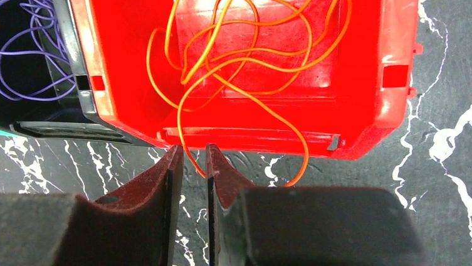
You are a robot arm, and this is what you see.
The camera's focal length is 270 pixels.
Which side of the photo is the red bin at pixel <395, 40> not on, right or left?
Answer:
Left.
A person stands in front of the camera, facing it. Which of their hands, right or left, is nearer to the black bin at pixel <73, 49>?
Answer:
Right.
